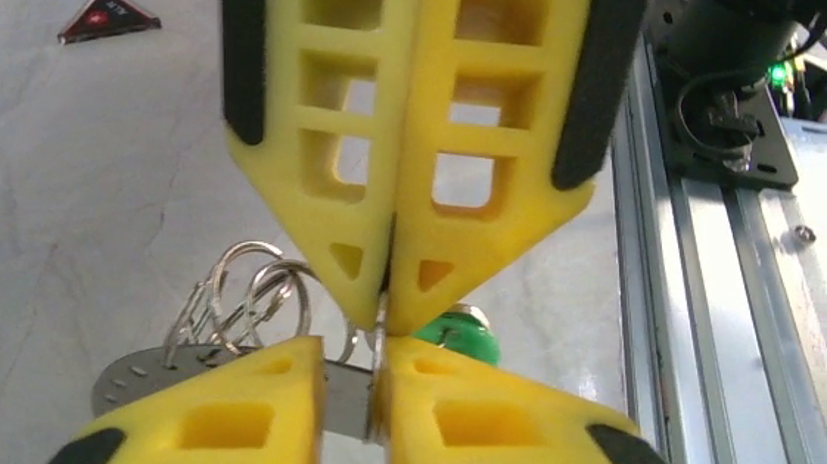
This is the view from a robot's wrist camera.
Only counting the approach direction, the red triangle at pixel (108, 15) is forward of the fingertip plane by 35 cm.
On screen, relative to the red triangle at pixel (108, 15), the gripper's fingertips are lower.
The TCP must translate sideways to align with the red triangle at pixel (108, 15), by 17 cm left.
